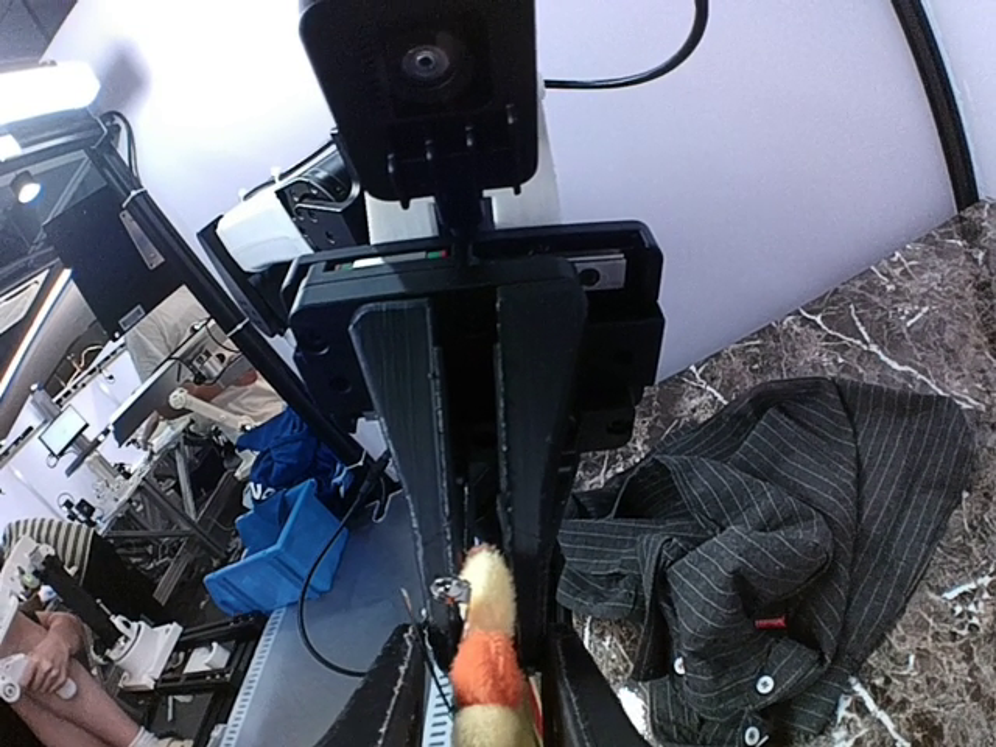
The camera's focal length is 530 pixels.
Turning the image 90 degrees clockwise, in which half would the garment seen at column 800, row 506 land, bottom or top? bottom
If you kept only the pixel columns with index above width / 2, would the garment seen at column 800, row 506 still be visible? yes
